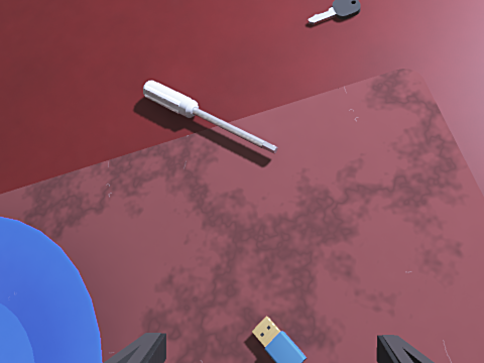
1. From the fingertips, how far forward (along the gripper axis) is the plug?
4.0 in
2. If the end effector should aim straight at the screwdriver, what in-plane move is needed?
2.4 in to the left; 3.6 in up
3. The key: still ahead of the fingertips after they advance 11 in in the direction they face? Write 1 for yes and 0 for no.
0
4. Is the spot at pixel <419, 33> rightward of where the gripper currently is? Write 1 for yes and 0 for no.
1
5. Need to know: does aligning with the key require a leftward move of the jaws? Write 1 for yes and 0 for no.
0
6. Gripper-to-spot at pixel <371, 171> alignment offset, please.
2.5 in to the right; 1.9 in up
